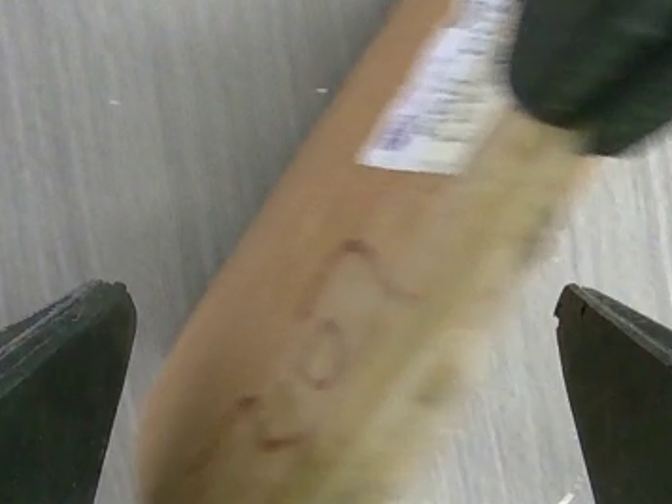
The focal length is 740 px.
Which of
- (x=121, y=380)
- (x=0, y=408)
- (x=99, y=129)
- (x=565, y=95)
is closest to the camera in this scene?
(x=565, y=95)

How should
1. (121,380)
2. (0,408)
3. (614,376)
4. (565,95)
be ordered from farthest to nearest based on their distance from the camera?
(121,380) → (614,376) → (0,408) → (565,95)

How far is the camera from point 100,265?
0.275 m

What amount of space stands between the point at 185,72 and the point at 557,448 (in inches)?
8.47

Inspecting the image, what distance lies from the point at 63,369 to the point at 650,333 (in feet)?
0.302

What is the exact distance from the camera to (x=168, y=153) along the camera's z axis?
278 mm

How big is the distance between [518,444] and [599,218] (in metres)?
0.102

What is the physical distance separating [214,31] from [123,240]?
86mm

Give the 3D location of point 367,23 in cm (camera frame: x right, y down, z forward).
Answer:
(1.3, -9.1, 29.2)

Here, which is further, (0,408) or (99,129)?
(99,129)

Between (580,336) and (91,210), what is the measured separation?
0.634ft

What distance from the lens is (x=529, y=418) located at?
1.017 ft

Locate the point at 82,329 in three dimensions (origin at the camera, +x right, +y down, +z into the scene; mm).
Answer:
(-42, 13, 125)

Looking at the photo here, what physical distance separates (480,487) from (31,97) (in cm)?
23.1

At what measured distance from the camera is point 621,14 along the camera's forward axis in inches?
2.36

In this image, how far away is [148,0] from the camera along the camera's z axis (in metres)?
0.275

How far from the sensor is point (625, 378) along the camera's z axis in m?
0.116

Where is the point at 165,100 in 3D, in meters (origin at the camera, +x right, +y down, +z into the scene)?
(-0.064, -0.057, 0.277)

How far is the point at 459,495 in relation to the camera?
0.999 ft

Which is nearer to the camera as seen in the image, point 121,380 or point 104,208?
point 121,380

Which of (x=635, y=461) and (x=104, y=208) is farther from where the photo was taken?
(x=104, y=208)

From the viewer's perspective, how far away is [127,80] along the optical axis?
275mm

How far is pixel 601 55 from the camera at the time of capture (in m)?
0.065
